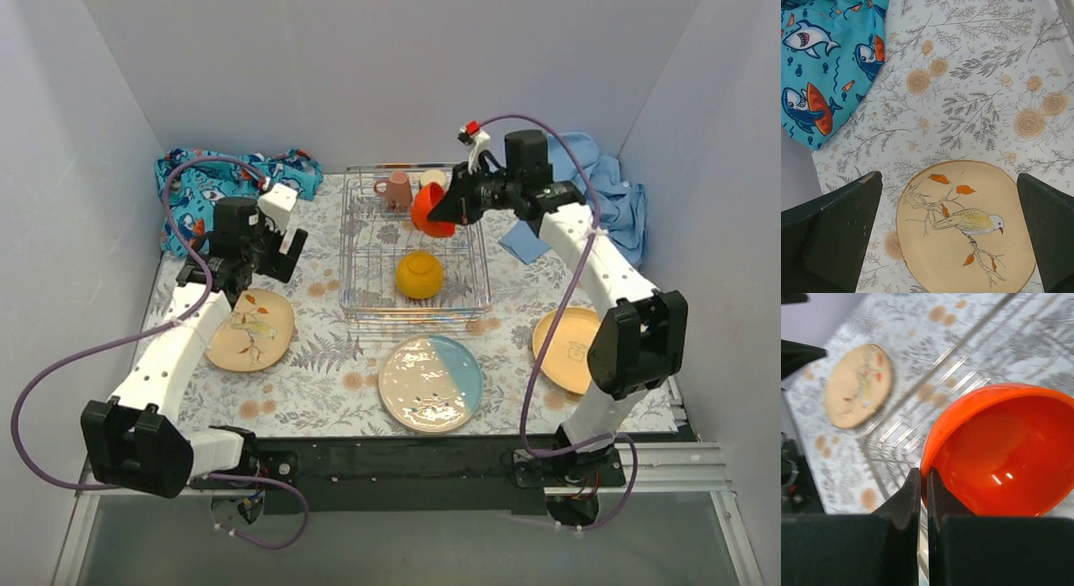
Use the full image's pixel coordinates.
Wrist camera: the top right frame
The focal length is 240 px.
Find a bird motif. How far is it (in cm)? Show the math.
Location: (965, 229)
Edges: (965, 235), (974, 208)
Apparent span = sqrt((974 - 965)^2 + (235 - 208)^2) = 28 px
Physical span ≈ 4.1 cm
Depth = focal length * physical span / apparent span = 240 * 4.1 / 28 = 35.1 cm
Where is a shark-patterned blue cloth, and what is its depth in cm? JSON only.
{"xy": [816, 67], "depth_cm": 36.0}
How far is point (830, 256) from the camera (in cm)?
8.7
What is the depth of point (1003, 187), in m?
0.318
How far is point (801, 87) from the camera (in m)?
0.355
